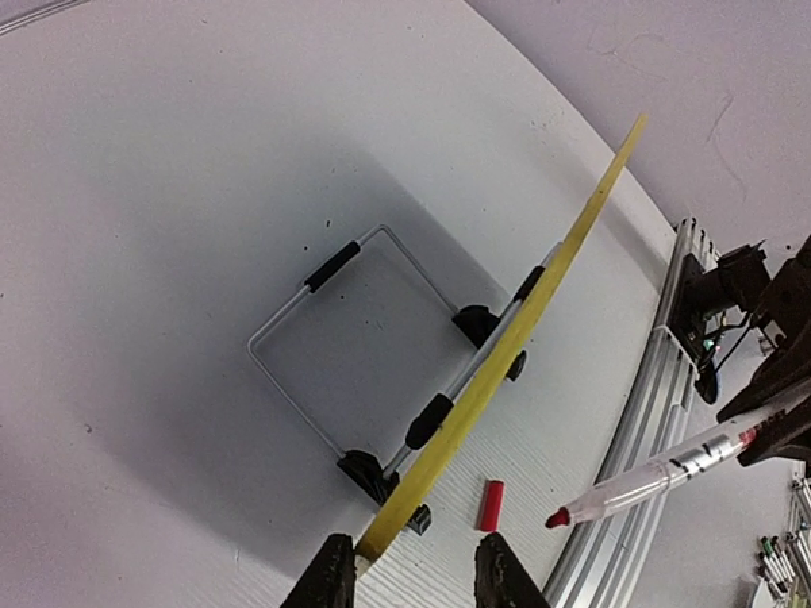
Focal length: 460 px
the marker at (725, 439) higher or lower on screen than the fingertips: higher
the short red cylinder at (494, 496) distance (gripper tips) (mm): 262
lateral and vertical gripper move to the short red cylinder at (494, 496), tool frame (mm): 55 to the right; 183 down
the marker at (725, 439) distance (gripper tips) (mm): 87
